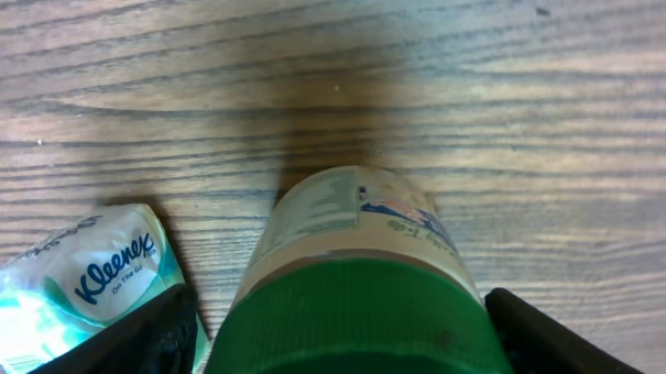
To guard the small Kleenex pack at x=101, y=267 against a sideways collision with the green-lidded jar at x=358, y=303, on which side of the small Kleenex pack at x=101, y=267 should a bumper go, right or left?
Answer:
right
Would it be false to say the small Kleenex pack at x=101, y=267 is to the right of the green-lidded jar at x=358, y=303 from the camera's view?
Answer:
yes
